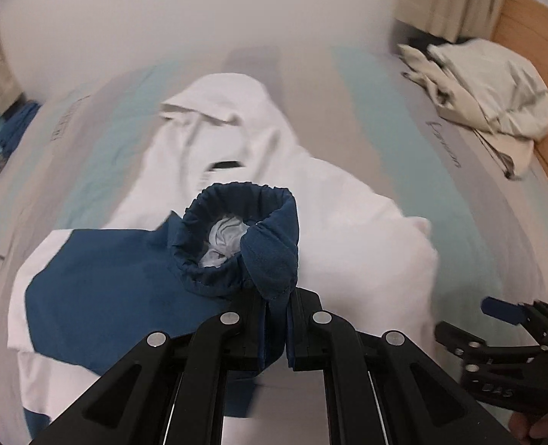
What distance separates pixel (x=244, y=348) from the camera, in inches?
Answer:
2.7in
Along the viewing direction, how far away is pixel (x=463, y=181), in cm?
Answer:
32.6cm
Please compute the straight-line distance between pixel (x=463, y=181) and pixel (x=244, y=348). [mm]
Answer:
452mm
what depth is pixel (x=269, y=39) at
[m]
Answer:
0.577m
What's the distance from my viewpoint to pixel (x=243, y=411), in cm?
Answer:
15.9cm
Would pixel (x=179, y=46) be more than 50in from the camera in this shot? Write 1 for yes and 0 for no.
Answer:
0
